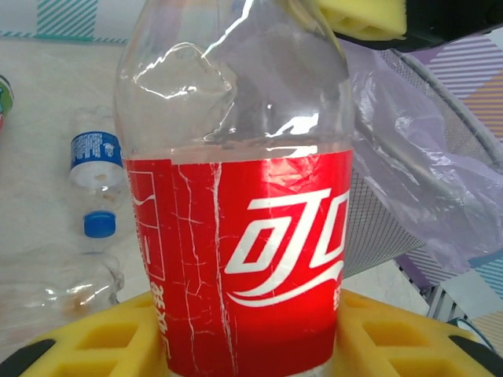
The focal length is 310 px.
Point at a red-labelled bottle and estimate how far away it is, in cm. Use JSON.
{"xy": [234, 105], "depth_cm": 5.9}
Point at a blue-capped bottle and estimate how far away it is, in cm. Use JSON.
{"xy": [97, 173], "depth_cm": 33.5}
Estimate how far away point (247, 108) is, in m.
0.059
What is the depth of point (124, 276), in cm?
32.8
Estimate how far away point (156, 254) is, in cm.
6.1
